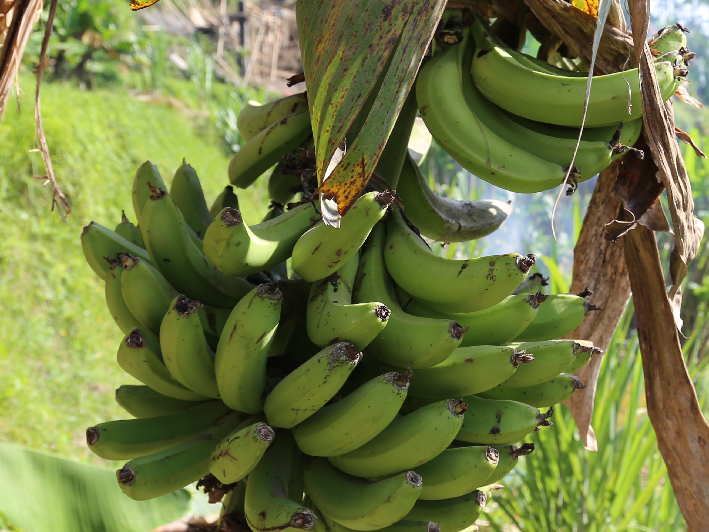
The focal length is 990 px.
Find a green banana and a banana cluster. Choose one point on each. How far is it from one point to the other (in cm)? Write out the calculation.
Green banana: pixel (562, 90), depth ~ 74.6 cm
Banana cluster: pixel (321, 362), depth ~ 70.9 cm
Gap across the image ~ 27.1 cm
Depth gap = 74.6 - 70.9 = 3.7 cm
Total distance = sqrt(gap across the image**2 + depth gap**2) = sqrt(27.1**2 + 3.7**2) = 27.4 cm
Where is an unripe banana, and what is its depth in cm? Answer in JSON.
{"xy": [448, 272], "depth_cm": 74.9}
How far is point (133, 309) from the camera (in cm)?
78.4
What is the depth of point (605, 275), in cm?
87.6
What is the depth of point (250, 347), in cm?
71.9
